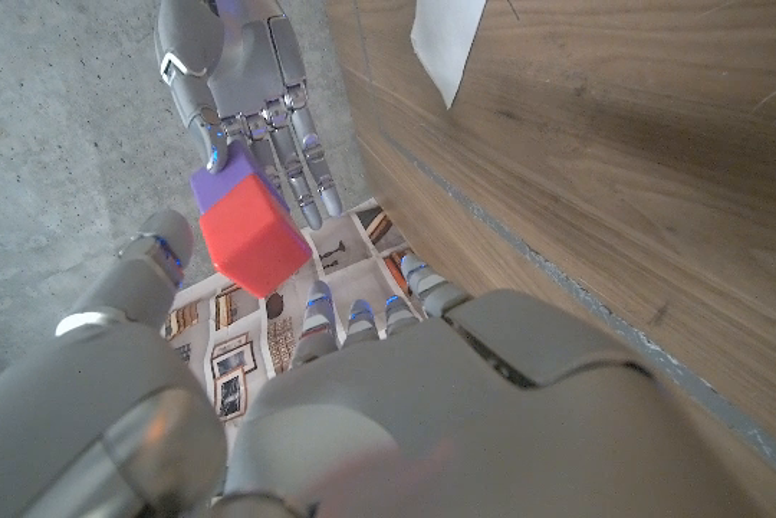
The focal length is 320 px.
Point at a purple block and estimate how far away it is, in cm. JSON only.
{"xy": [213, 186], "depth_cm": 18.6}
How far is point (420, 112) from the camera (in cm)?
43.6
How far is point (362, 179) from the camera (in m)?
0.94
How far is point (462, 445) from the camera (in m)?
0.05
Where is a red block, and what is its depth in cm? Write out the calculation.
Pixel: (255, 239)
Edge pixels: (219, 202), (285, 279)
Size in pixels = √((285 - 219)² + (279 - 202)²) = 101 px
Actual size ≈ 5.3 cm
Distance = focal length · actual size / size in pixels = 320 · 5.3 / 101 = 16.8 cm
